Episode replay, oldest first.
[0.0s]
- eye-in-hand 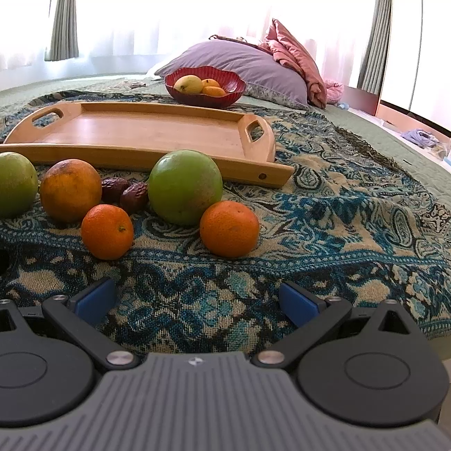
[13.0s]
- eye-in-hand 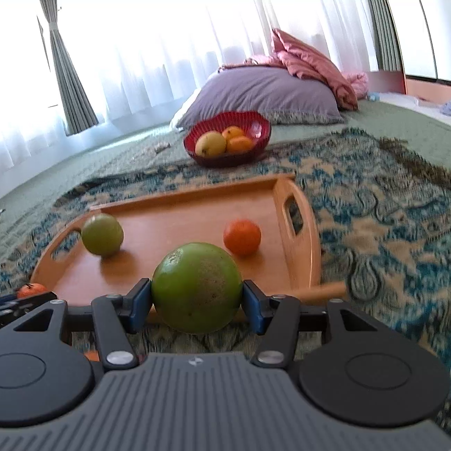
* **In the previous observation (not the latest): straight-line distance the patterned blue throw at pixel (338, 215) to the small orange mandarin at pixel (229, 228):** 4.6 in
